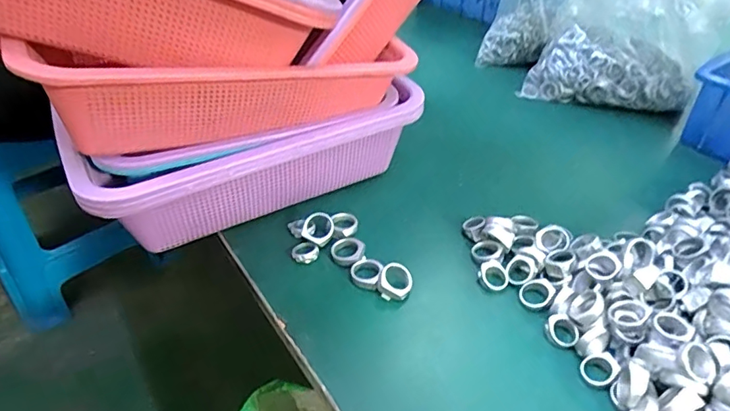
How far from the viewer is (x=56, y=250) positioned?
1.148m

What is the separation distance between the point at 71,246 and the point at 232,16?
1.073 metres

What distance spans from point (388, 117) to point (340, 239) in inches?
4.45

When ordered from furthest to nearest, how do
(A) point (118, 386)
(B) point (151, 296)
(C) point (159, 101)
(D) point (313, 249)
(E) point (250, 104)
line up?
1. (B) point (151, 296)
2. (A) point (118, 386)
3. (D) point (313, 249)
4. (E) point (250, 104)
5. (C) point (159, 101)

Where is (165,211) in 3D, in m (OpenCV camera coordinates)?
(-0.149, 0.004, 0.373)

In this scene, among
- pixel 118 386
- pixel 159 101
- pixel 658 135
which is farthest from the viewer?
pixel 118 386

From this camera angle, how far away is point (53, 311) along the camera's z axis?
121.8cm

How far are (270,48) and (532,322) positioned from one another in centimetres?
27.4

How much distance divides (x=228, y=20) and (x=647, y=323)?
329 mm

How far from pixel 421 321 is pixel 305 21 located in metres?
0.233

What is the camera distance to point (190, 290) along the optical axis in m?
1.283

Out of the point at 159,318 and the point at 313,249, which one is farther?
the point at 159,318

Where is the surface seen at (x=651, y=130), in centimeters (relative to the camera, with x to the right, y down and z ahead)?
(34.7, -9.1, 60.7)

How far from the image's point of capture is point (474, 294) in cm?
39.7

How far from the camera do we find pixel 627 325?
13.67 inches

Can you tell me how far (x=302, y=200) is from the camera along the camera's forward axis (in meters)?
0.473

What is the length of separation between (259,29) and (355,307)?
21.0cm

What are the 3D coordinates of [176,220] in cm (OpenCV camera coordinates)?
(-14.7, 1.2, 39.1)

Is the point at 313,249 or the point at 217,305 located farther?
the point at 217,305

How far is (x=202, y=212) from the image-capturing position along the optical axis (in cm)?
40.3

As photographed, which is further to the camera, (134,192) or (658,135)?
(658,135)

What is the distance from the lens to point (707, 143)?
1.778ft

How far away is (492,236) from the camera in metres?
0.428
